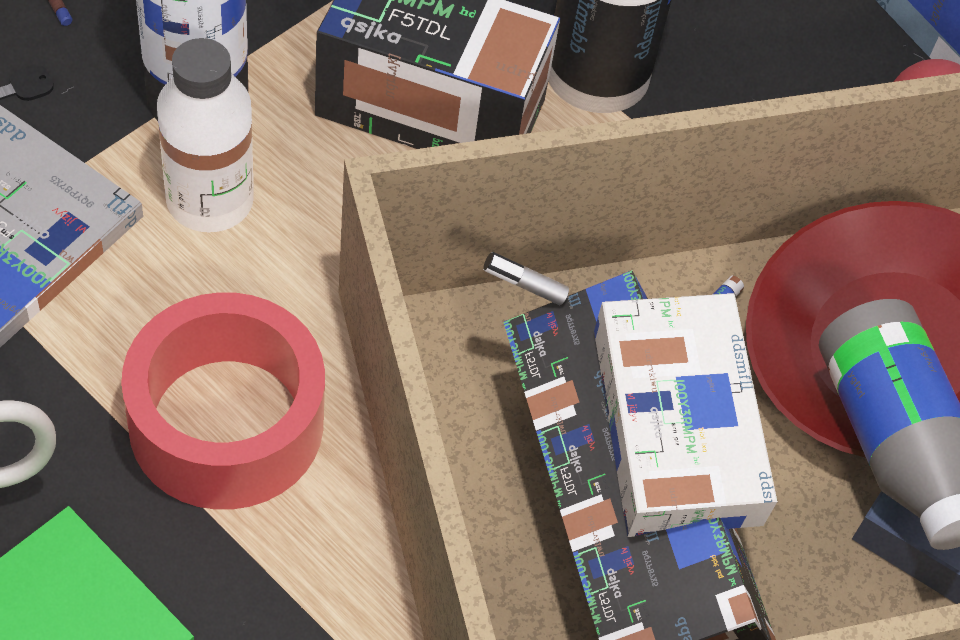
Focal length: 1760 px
If I'm looking through this camera, how far away is the box @ column 433, row 68?
0.98 m
How far from the camera would you say the bottle @ column 206, row 139 is?
0.92 m
How far is the point at column 224, row 466 from me, looking through this camera?
0.86 m
What's the camera depth reading for the point at column 84, row 163?
0.99 m
I'd like the distance from the camera to the point at column 75, row 32.
1.06 m
Estimate the camera's range to the point at column 854, row 76.
1.10 m
